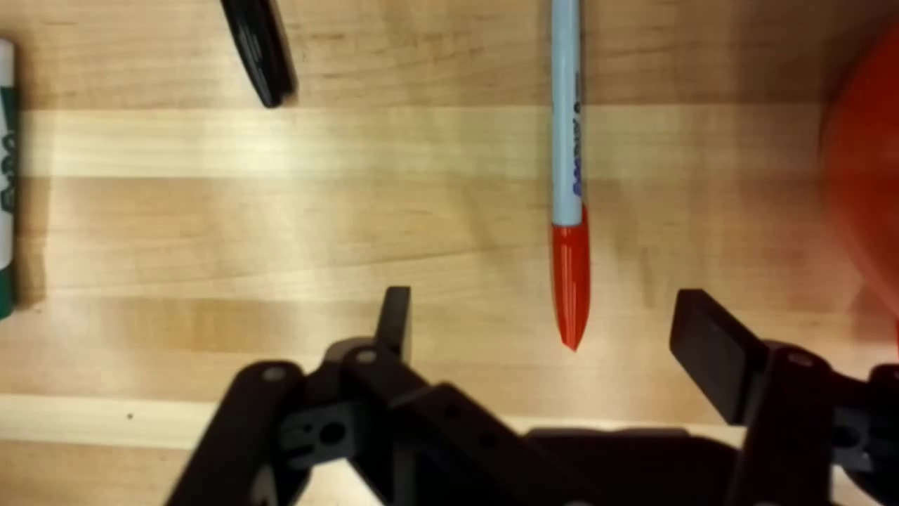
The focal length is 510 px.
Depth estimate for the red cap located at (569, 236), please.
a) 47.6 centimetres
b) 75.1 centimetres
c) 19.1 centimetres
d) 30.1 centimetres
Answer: c)
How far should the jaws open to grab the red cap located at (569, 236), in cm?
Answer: 1.3 centimetres
